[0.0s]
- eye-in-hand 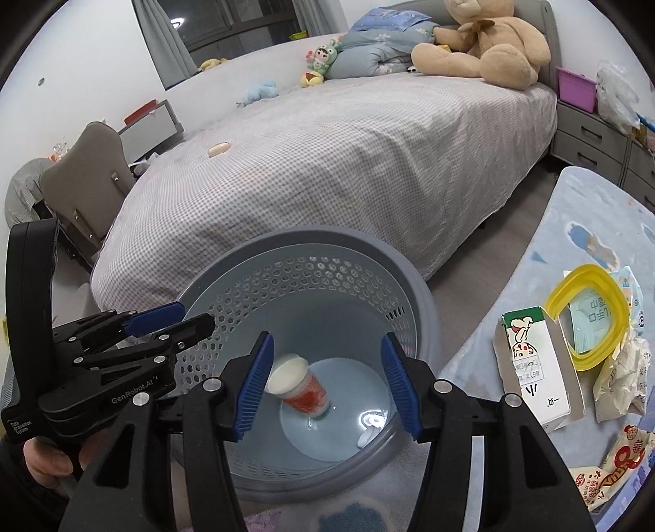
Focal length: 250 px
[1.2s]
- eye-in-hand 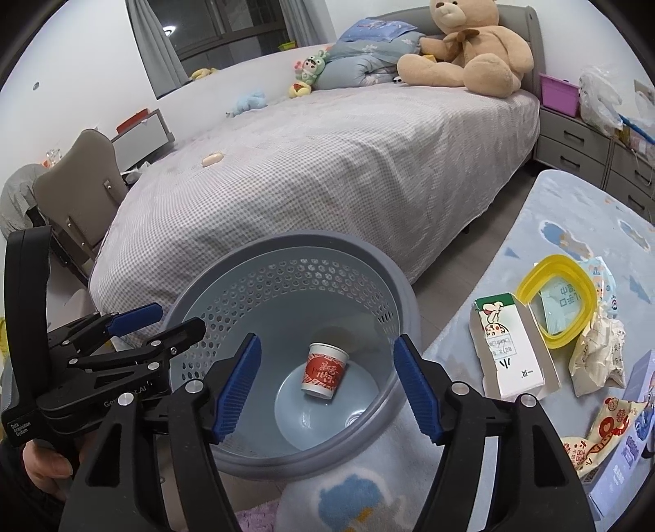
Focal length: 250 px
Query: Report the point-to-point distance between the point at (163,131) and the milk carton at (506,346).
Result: About 145.8 cm
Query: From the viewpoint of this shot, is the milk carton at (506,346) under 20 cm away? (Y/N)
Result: Y
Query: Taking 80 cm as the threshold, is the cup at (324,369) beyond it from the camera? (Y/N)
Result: N
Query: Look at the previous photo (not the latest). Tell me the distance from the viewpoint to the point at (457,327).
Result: About 59.8 cm
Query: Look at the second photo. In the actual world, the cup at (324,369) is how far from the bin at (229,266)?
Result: About 21.5 cm
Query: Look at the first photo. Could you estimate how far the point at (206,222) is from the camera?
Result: About 29.3 cm
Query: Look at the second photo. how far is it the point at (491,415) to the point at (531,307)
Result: About 16.7 cm
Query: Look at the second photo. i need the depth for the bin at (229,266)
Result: About 30.3 cm
